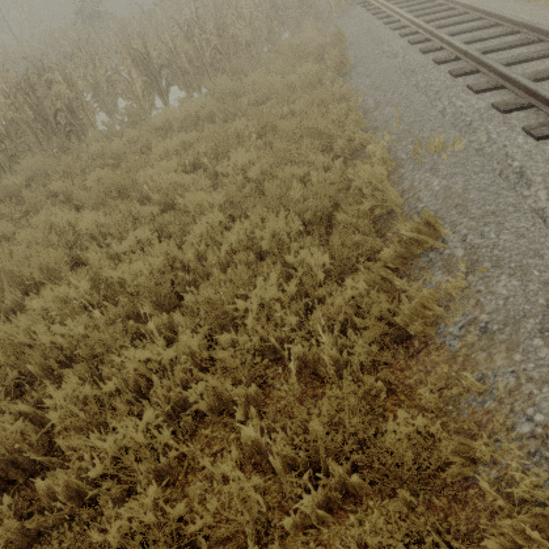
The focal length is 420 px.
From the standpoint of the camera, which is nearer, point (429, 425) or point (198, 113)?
point (429, 425)

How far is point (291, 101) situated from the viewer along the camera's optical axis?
32.4ft

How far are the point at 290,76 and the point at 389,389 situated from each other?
9.67 metres

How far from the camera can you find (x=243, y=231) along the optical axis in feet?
17.4

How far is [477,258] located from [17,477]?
4.47 m

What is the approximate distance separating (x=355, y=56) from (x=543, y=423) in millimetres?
10650

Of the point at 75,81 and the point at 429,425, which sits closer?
the point at 429,425

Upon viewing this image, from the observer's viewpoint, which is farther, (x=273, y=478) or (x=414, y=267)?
(x=414, y=267)

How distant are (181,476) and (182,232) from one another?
3.47 meters

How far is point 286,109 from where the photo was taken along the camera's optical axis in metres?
9.27

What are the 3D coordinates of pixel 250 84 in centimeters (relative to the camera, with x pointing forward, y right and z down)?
(1144, -52, -474)

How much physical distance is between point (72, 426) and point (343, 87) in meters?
8.14

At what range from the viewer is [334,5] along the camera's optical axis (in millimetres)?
16603

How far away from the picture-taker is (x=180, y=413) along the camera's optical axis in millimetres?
3803

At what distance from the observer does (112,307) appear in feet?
16.4

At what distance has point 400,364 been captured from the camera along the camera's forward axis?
3548 millimetres

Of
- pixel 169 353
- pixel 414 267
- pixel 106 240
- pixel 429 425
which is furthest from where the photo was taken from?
pixel 106 240

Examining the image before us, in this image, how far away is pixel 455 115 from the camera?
20.9 ft

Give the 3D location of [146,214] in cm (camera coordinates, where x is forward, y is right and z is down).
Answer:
(659, -186, -84)

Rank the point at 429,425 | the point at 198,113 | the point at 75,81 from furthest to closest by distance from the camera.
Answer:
the point at 75,81 > the point at 198,113 > the point at 429,425

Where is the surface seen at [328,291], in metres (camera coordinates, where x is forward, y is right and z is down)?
(4.26, 0.56, 0.19)

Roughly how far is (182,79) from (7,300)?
32.1 ft

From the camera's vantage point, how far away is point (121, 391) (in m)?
3.97
